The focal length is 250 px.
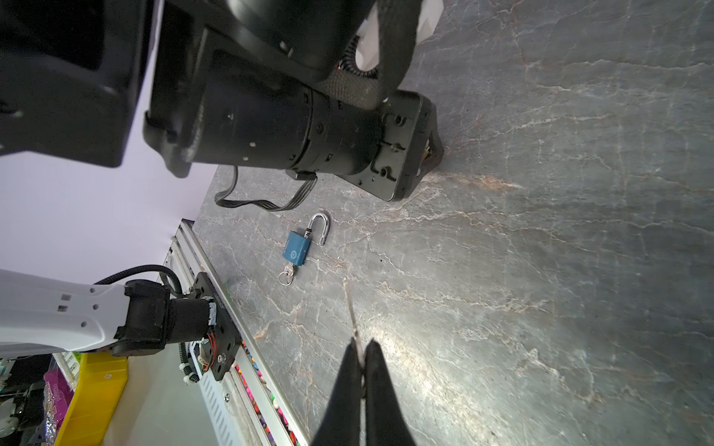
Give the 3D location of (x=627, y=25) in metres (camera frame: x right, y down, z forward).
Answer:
(0.195, -0.130, 0.183)

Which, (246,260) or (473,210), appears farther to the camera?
(246,260)

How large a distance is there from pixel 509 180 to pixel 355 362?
0.191 metres

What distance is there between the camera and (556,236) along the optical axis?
0.179m

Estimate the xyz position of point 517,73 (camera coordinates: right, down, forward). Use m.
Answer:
(0.139, -0.117, 0.222)

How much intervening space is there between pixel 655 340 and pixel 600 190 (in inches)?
3.45

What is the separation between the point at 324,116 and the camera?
0.134m

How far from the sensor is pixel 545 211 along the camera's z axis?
0.611 feet

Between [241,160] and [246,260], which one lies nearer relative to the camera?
[241,160]

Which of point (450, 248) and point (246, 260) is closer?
point (450, 248)

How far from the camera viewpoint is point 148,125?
0.109 metres

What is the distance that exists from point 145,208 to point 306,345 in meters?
0.546

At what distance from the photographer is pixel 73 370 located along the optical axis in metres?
0.572

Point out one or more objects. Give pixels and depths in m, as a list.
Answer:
- thin key [352, 309]: 0.265 m

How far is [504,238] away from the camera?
19.8 centimetres

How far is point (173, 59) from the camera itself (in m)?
0.091

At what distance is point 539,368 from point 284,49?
224mm

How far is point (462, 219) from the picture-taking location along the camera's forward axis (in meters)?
0.221
